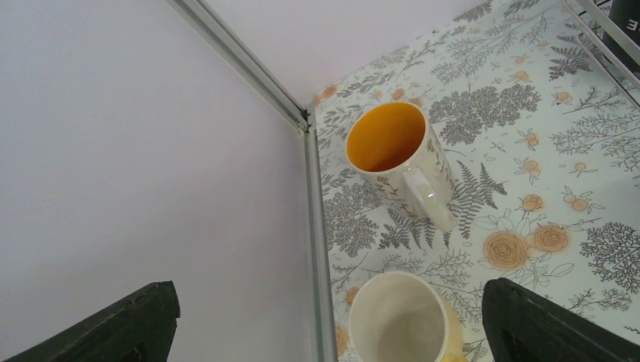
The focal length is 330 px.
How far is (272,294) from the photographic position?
40.3 cm

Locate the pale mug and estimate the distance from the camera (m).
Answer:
(396, 320), 0.327 m

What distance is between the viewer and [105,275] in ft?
0.803

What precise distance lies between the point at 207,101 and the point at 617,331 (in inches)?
18.84

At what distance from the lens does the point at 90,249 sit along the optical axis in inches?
9.54

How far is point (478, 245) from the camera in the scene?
13.46 inches

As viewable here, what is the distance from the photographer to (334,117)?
55.8 cm

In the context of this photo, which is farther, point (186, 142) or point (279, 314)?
point (279, 314)

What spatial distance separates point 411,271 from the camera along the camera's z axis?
1.199 feet

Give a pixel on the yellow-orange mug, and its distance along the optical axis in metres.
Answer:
(393,151), 0.394 metres

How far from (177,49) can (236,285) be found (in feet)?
0.990

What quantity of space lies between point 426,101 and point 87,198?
0.419 meters

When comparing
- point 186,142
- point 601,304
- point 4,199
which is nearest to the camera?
point 4,199

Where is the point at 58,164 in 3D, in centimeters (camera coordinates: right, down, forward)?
(-19.8, -1.2, 24.4)

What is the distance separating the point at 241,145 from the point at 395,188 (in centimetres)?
24.0

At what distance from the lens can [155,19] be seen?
0.396m

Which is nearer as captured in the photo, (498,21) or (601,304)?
(601,304)

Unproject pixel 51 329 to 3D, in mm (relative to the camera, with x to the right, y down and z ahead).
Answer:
(-172, 95, 206)

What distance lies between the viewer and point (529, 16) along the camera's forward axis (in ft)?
1.457
